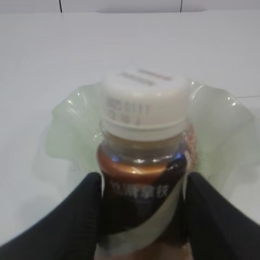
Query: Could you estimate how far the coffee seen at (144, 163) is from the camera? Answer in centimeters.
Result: 10.1 cm.
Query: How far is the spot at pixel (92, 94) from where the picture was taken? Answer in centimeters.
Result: 33.0 cm.
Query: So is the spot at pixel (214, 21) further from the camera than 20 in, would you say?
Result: Yep.
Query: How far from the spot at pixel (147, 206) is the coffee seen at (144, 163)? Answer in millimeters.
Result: 17 mm.
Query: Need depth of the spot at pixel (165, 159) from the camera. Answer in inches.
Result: 4.0 in.
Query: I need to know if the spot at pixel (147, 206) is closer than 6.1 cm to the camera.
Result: Nope.
